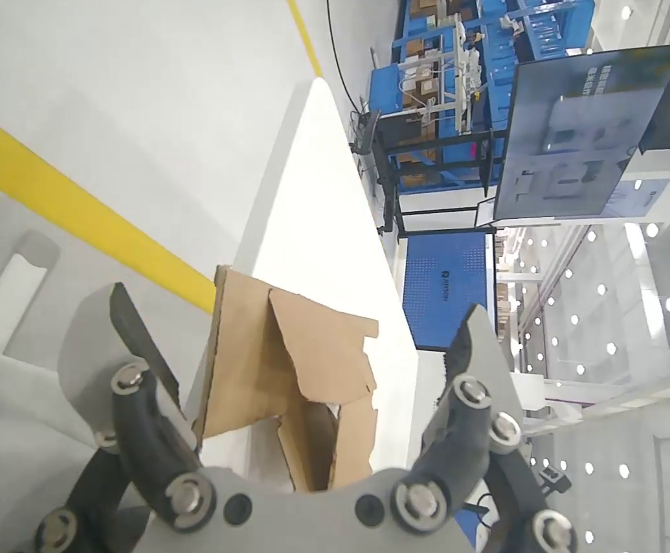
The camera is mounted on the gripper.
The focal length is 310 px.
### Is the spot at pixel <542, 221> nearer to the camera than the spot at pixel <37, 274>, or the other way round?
spot at pixel <37, 274>

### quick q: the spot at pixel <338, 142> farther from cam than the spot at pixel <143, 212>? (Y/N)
N

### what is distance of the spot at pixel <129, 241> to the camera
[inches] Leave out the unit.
27.4

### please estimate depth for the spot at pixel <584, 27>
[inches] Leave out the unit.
132.0

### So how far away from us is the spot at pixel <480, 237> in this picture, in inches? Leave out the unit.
155.3

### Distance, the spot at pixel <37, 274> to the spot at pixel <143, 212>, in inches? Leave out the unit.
11.3

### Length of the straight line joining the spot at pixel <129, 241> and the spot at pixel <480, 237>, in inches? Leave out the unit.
156.8

